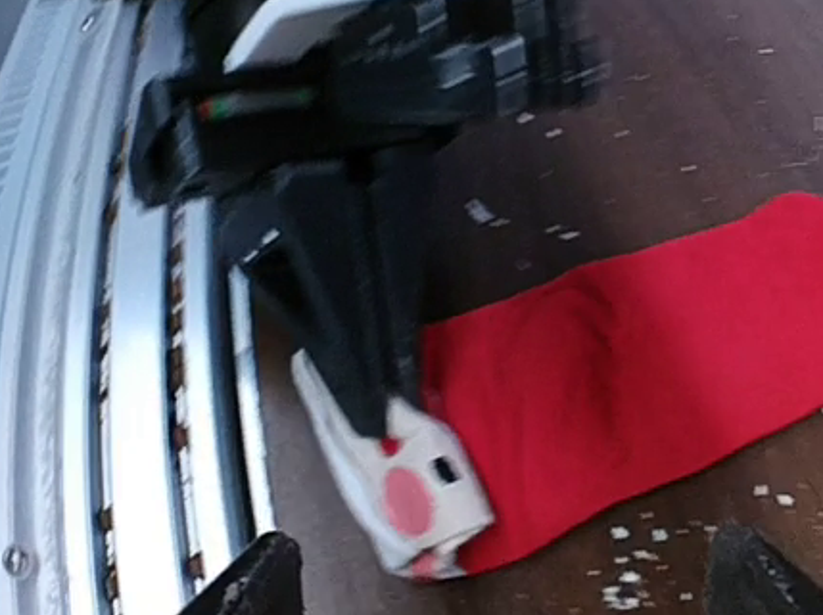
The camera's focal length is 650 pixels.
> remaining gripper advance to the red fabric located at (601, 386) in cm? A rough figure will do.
Roughly 11 cm ahead of the tips.
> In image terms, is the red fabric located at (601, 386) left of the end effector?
no
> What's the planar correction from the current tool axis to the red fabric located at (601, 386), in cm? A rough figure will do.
The gripper should go 3 cm right and 5 cm down.
